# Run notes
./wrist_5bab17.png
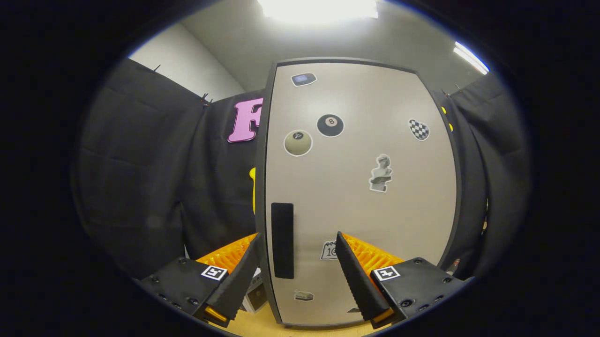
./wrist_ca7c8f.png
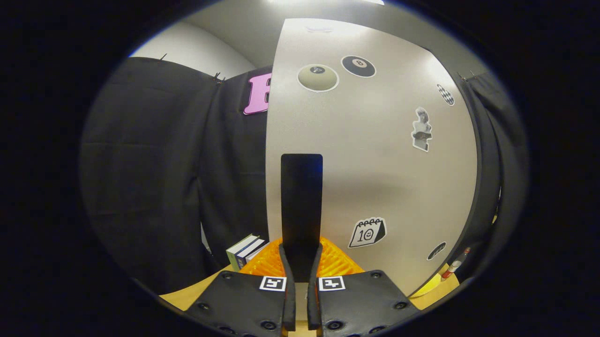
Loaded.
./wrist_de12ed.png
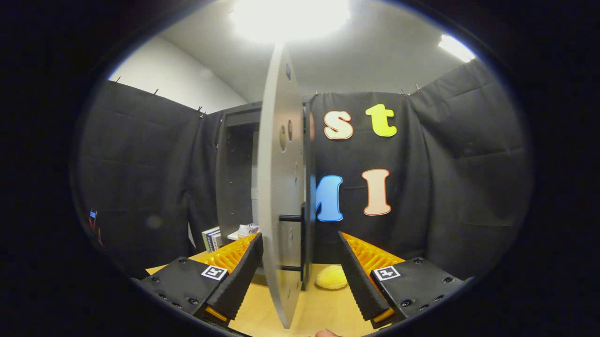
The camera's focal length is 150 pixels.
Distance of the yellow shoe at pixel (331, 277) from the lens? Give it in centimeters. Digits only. 48.8
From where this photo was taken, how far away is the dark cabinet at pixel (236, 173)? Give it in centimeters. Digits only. 69.6
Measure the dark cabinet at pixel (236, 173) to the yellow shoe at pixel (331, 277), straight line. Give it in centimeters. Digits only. 69.0
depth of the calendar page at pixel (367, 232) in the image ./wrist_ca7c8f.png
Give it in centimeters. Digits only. 15.0
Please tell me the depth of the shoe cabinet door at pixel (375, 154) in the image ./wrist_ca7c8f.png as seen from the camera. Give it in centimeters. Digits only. 14.5
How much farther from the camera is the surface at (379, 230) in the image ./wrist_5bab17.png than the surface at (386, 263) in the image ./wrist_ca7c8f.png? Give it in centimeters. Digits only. 4.0
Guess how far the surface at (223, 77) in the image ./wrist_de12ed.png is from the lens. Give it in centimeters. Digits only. 170.2
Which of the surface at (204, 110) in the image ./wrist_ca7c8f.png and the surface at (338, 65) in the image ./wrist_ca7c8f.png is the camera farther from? surface at (204, 110) in the image ./wrist_ca7c8f.png
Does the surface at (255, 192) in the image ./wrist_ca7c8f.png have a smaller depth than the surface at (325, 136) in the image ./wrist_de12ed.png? yes
